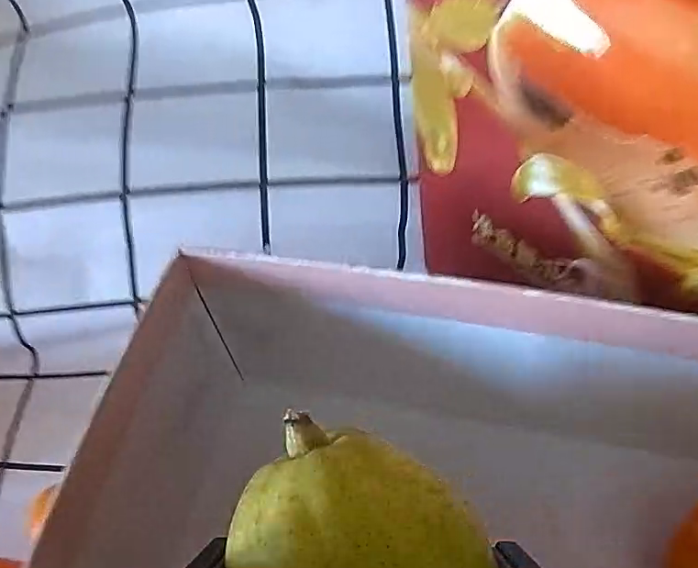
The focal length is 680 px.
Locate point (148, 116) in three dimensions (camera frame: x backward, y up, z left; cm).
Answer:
(-23.1, 6.0, 7.0)

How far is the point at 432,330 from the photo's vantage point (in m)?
0.170

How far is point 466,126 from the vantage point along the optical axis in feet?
0.602

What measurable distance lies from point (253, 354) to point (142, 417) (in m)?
0.045

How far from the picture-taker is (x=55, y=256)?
227mm

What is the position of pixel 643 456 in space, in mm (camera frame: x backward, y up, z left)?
(-179, -47, -85)

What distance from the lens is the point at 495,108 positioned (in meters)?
0.171

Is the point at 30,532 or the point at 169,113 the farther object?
the point at 169,113

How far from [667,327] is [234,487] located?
0.128 m

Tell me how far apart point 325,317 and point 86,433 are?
0.220ft

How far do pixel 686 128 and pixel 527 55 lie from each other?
0.040 m

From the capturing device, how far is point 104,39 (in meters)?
0.238

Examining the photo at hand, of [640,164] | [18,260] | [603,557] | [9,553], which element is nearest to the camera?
[640,164]

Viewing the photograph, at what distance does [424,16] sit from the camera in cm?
16.8

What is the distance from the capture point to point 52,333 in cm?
23.7

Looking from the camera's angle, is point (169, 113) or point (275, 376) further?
point (169, 113)

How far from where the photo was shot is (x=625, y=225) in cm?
16.2

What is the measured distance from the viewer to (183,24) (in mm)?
234

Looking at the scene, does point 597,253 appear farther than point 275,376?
No

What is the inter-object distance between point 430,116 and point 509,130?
0.028 metres

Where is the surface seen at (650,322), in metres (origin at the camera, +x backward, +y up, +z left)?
(-0.147, -0.007, -0.069)

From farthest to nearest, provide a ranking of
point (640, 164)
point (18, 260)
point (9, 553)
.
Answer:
point (18, 260)
point (9, 553)
point (640, 164)

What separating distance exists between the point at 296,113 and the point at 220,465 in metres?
0.123
